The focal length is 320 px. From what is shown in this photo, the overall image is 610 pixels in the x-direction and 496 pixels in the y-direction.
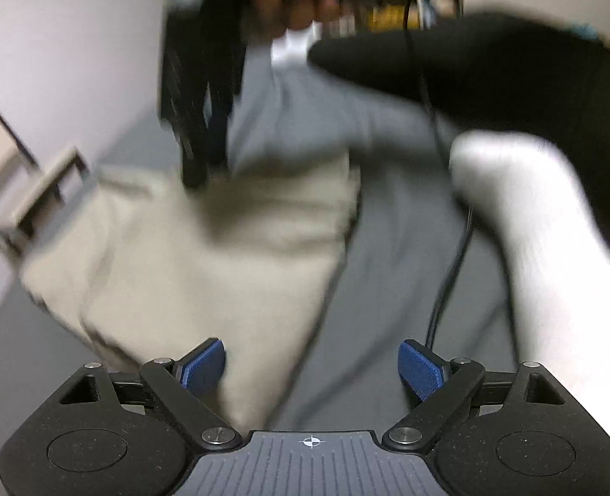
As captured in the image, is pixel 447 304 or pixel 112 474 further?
pixel 447 304

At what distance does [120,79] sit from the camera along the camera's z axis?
153.1 centimetres

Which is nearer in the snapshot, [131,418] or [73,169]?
[131,418]

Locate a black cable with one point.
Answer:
[452, 270]

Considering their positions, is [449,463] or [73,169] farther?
[73,169]

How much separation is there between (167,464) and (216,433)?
0.015 metres

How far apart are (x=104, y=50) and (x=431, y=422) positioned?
2.172 meters

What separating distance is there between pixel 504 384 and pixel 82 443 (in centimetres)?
11.3

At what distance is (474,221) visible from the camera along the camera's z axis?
0.227 m

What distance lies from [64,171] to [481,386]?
50.78 inches

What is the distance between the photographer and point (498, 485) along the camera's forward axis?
0.037 metres

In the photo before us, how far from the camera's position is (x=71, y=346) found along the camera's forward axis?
24.7cm

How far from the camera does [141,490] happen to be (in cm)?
3.8

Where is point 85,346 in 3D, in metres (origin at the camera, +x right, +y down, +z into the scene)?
(-0.212, 0.091, 0.243)

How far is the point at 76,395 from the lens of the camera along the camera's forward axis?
67 mm

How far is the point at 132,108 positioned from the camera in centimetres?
167.6

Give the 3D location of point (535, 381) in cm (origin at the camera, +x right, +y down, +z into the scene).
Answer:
(7.1, 4.0, 7.2)

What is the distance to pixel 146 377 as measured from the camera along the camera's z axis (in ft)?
0.272

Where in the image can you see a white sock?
(546, 249)
